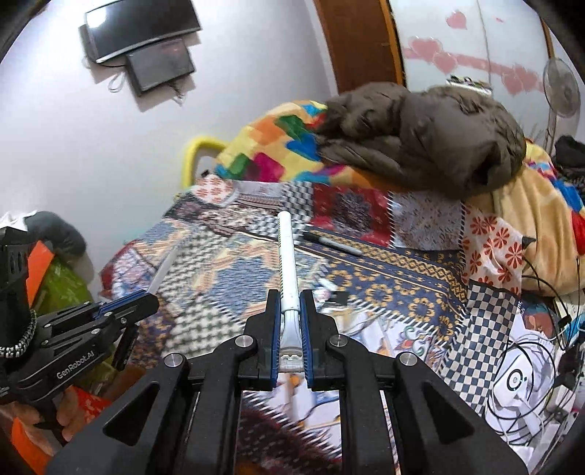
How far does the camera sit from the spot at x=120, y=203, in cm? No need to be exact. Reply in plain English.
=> From the viewpoint of this photo, the spot at x=120, y=203 is 102 cm away.
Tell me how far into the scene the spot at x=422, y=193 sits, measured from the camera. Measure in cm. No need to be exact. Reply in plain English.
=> The spot at x=422, y=193 sits 38 cm from the camera.
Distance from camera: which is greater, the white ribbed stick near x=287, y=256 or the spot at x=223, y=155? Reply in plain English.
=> For the white ribbed stick near x=287, y=256 versus the spot at x=223, y=155, the deeper object is the spot at x=223, y=155.
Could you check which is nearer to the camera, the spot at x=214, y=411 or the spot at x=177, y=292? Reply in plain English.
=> Checking the spot at x=214, y=411 against the spot at x=177, y=292, the one with less depth is the spot at x=214, y=411.
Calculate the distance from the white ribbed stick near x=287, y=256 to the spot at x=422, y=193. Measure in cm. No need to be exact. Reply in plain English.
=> The 3D distance between the white ribbed stick near x=287, y=256 and the spot at x=422, y=193 comes to 38 cm.
